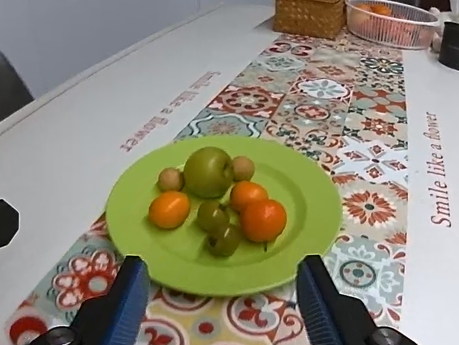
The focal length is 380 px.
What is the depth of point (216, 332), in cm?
25.9
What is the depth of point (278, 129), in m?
0.497
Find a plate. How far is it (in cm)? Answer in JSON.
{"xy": [177, 259], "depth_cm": 30.4}
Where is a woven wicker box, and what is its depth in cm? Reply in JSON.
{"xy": [307, 9], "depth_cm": 82.9}
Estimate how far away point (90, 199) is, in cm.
38.4
